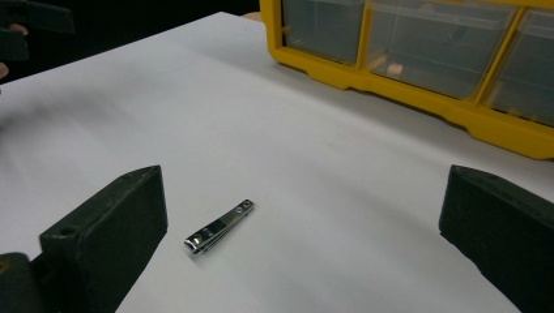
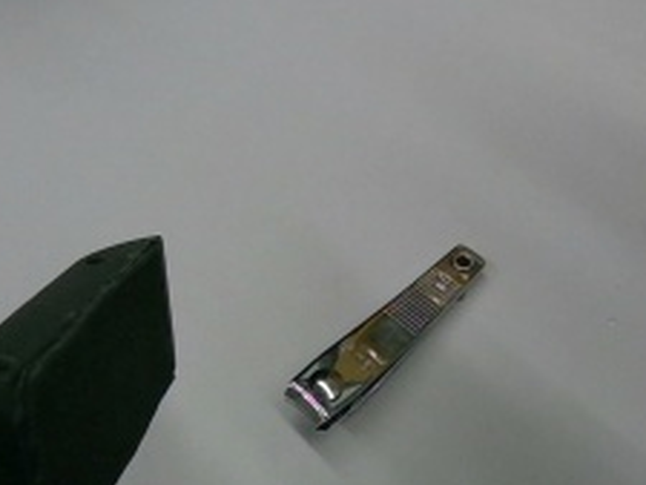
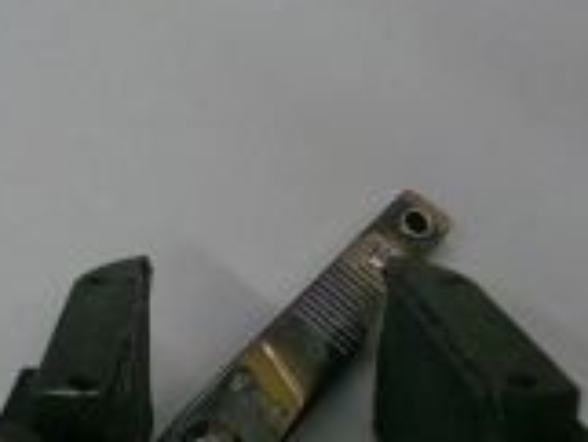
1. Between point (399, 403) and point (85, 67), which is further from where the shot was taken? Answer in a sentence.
In this photo, of point (85, 67) and point (399, 403), the more distant one is point (85, 67).
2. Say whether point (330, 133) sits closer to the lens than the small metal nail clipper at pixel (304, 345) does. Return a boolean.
False
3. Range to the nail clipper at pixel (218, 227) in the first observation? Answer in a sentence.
The nail clipper at pixel (218, 227) in the first observation is at a depth of 202 millimeters.
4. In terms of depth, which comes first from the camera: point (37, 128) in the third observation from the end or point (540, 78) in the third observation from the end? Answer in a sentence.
Between point (540, 78) in the third observation from the end and point (37, 128) in the third observation from the end, the nearer to the camera turns out to be point (540, 78) in the third observation from the end.
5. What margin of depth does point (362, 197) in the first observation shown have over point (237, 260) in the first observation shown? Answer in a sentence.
Compared with point (237, 260) in the first observation shown, point (362, 197) in the first observation shown is farther from the lens by 30 millimeters.
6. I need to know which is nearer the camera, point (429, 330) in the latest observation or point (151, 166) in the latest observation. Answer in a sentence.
The nearer to the camera, of point (429, 330) in the latest observation and point (151, 166) in the latest observation, is point (429, 330) in the latest observation.
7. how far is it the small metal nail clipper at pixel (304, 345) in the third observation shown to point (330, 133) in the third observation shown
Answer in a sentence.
Measured point to point, the small metal nail clipper at pixel (304, 345) in the third observation shown and point (330, 133) in the third observation shown are 47 millimeters apart.
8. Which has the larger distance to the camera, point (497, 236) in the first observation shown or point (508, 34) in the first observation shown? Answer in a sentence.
Between point (497, 236) in the first observation shown and point (508, 34) in the first observation shown, the more distant from the lens is point (508, 34) in the first observation shown.
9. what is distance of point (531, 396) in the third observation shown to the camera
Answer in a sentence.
Point (531, 396) in the third observation shown has a depth from the camera of 69 millimeters.
